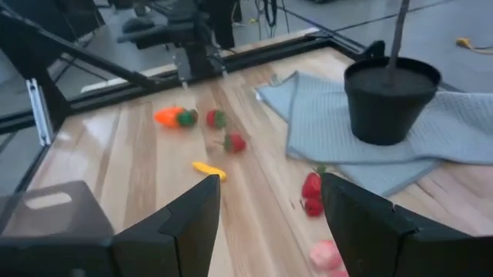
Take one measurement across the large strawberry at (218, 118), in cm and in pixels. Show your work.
Physical size ≈ 3.8 cm
Endpoints: (206, 118), (226, 118)
Size in the image = 226 - 206 = 20 px
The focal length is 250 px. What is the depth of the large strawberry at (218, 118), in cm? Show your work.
Depth = focal length · physical size / size in the image = 250 · 3.8 / 20 = 47.5 cm
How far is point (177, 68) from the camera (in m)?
0.682
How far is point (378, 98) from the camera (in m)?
0.320
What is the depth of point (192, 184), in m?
0.383
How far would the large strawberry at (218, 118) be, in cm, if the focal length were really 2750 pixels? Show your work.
Depth = focal length · physical size / size in the image = 2750 · 3.8 / 20 = 522.5 cm
